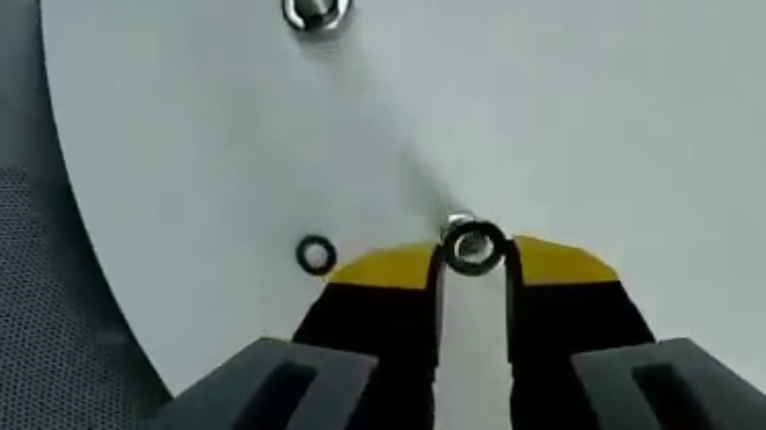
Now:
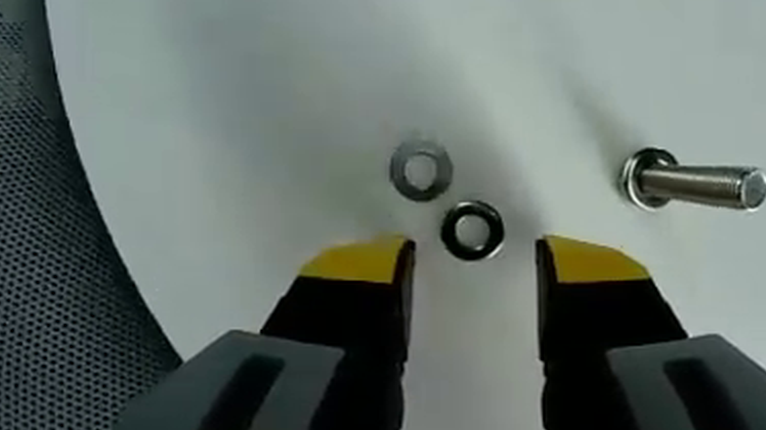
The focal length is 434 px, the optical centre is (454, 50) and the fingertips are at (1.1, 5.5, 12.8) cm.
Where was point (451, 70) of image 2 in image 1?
[336, 189]
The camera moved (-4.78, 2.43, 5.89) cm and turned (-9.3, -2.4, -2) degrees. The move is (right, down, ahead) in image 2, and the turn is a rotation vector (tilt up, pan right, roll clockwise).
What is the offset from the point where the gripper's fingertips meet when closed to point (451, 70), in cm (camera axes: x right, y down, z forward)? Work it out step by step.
Match in image 1: (336, 189)
Lens distortion: too large to triangulate
Depth ≈ 13.9 cm
Right of the camera = (x - centre x) * depth / focal length = (451 - 454) * 13.9 / 434 = -0.1 cm
Down from the camera = (y - centre y) * depth / focal length = (70 - 50) * 13.9 / 434 = 0.6 cm
From the fingertips = (right, down, depth) - fingertips = (-0.1, 0.6, 13.9) - (1.1, 5.5, 12.8) = (-1.2, -4.9, 1.1) cm
Between the fingers? no
